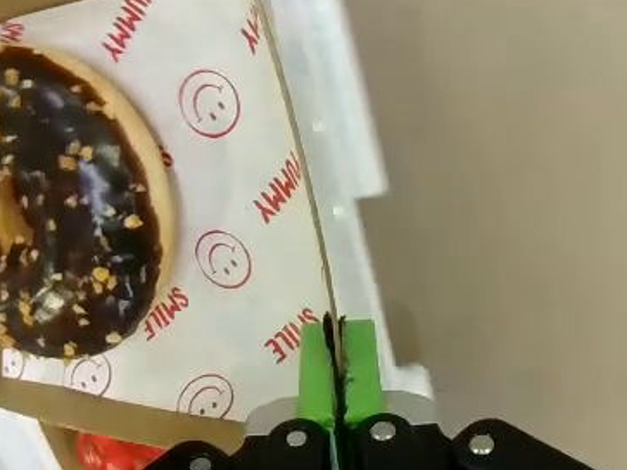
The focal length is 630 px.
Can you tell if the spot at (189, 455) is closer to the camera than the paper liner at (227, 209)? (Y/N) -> Y
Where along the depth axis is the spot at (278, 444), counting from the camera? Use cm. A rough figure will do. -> I'd say 11 cm.
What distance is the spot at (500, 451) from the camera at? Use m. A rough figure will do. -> Estimated at 0.10 m.
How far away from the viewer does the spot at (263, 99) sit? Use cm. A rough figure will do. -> Estimated at 15 cm.
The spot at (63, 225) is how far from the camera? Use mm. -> Close to 150 mm.
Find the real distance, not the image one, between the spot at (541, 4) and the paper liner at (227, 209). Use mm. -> The distance is about 194 mm.
